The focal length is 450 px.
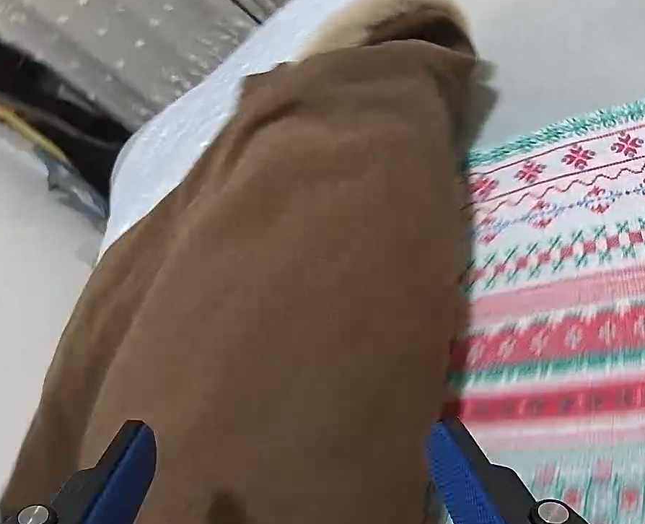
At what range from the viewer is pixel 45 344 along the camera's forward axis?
4.193 ft

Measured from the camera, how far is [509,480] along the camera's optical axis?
8.0 centimetres

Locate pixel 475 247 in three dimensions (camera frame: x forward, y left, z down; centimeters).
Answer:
(19.6, -7.0, -0.8)

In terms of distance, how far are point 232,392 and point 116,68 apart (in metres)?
2.033

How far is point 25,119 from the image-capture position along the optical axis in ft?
5.302

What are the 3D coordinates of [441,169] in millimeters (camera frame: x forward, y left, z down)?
(191, -52, -41)

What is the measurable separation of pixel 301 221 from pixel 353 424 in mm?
79

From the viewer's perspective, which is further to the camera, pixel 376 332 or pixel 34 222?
pixel 34 222

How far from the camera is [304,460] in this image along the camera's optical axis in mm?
126

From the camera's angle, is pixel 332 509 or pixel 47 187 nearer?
pixel 332 509

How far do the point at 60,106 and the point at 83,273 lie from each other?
775 mm

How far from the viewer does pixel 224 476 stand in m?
0.126

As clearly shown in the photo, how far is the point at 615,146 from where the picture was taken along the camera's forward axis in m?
0.171

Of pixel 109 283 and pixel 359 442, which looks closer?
pixel 359 442

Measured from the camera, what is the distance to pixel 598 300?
0.142m

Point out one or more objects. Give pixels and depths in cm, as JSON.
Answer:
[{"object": "coat", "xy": [278, 342], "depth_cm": 14.7}]

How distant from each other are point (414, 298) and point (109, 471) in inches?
4.47

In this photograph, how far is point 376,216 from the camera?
0.553 feet
